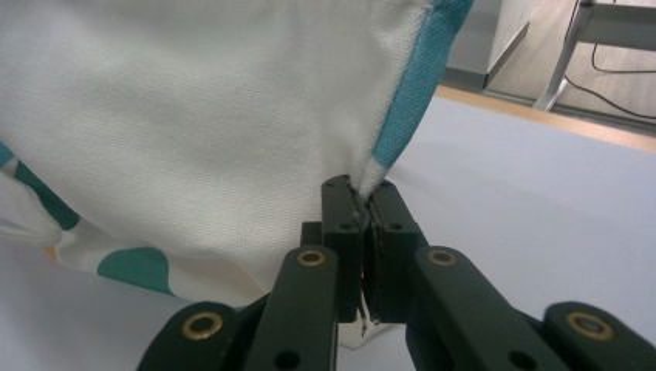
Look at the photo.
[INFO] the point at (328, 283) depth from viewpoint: 6 cm.
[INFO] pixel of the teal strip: (410, 93)
